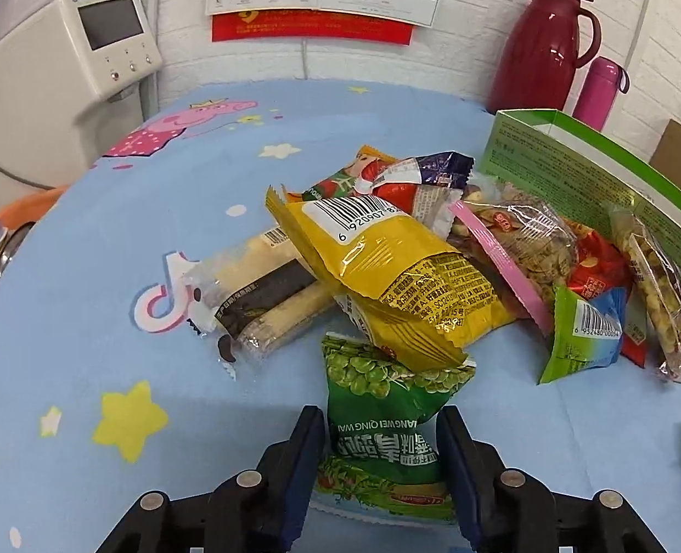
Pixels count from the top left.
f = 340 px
> Do you think the blue cartoon tablecloth seen at column 106, row 327 or the green-blue sachet seen at column 585, row 332 is closer to the camera?
The green-blue sachet, it seems.
> How far does the camera sit from the pale wafer pack seen at column 263, row 294? A rough figure will do.
I'd estimate 15 cm.
> Distance, the green pea packet seen at column 387, row 413 to the yellow bag seen at column 406, row 272? A rough figure will do.
Somewhere around 4 cm.
> What depth does the camera see point column 234, row 123 at? A rough figure will do.
I'd say 36 cm.
> How much farther from the viewer is point column 544, row 399 than the green pea packet seen at column 387, row 413? A rough figure will do.
About 4 cm further away.
> What's the depth to the yellow bag seen at column 406, row 272? A rough figure will do.
Roughly 10 cm from the viewpoint.
> Where along the depth axis is point column 487, row 538, counting from the camera? A rough figure will do.
The camera is 5 cm from point column 487, row 538.
> Report the depth value at point column 407, row 538. A rough figure will do.
I'd estimate 9 cm.
